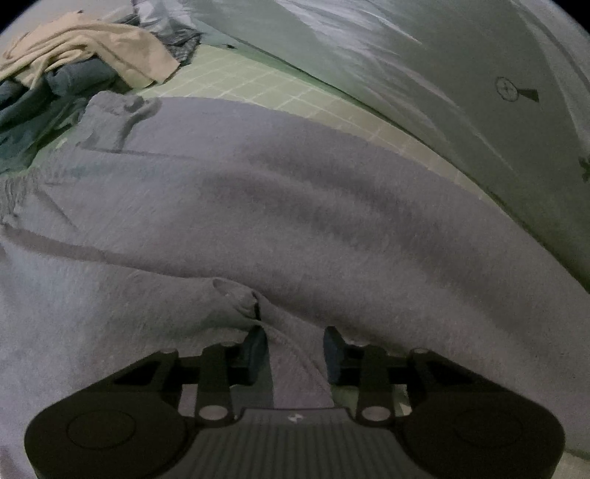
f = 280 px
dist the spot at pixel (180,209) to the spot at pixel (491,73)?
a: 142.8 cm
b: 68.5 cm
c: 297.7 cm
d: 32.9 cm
d: 32.9 cm

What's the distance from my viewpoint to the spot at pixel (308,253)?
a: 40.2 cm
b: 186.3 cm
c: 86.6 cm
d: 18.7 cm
d: 18.7 cm

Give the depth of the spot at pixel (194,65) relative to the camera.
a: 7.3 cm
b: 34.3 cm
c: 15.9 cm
b: 34.3 cm

